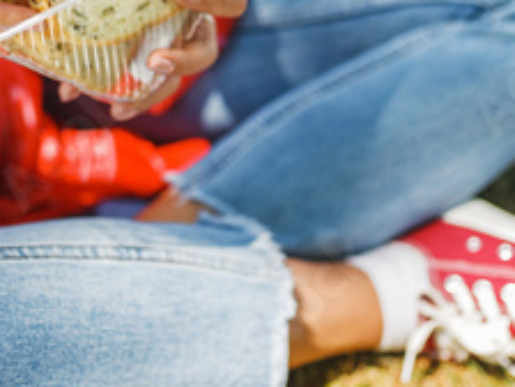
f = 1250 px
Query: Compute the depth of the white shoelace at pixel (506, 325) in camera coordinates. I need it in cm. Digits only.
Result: 72.9
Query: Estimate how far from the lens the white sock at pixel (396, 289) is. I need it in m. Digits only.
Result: 0.736
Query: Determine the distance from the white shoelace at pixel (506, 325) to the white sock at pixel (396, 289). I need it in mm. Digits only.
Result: 67
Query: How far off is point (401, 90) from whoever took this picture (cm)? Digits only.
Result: 76.7
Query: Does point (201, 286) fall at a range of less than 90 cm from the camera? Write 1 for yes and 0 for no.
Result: 1
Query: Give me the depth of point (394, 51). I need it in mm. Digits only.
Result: 782
